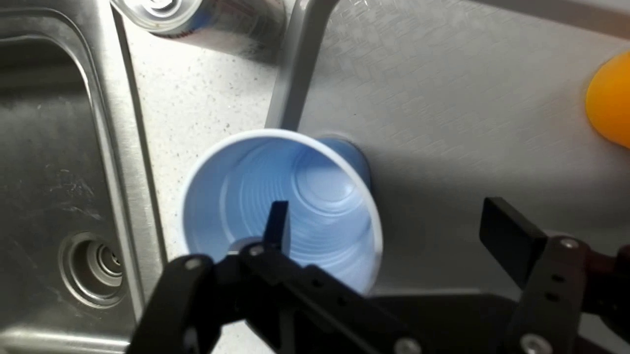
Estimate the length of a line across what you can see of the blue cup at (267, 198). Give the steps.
Physical size ≈ 8.6 cm
Endpoints: (187, 181), (380, 222)
Size in pixels = sqrt((380 - 187)^2 + (222 - 181)^2) = 197 px
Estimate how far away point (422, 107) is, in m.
0.242
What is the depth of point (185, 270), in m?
0.103
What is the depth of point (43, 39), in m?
0.302
